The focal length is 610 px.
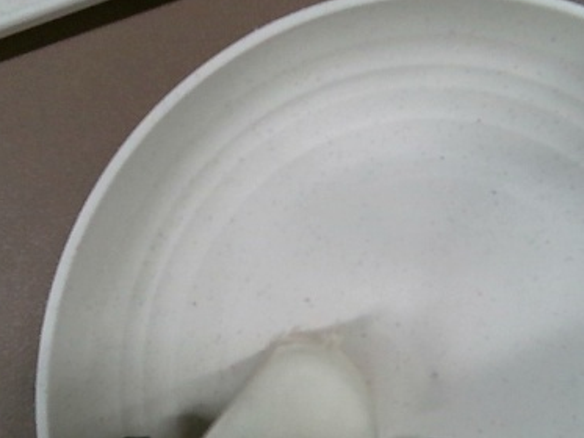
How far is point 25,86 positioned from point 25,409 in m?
0.088

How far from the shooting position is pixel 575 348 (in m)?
0.161

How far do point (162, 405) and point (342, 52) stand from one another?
102 mm

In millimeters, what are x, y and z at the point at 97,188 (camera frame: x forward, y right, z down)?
(142, -44, -7)

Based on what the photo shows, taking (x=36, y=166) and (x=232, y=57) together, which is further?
(x=36, y=166)

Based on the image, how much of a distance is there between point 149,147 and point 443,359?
0.094m

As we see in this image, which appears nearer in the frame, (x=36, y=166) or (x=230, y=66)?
(x=230, y=66)

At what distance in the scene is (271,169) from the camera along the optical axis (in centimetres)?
16.3

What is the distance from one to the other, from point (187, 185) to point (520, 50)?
0.090m

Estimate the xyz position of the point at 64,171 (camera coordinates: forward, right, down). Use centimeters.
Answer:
(17.0, -6.2, -1.3)

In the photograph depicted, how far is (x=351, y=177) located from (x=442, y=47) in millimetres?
40

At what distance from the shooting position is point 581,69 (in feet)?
0.489

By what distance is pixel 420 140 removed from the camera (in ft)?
0.539

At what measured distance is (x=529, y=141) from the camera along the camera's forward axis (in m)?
0.161

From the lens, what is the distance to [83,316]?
0.485ft

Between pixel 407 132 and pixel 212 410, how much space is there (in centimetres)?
9.2

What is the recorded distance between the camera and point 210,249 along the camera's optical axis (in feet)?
0.535

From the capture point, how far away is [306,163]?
0.164m

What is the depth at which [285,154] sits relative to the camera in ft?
0.534

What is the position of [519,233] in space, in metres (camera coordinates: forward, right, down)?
(0.163, 0.062, 0.004)

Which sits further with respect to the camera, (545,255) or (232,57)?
(545,255)
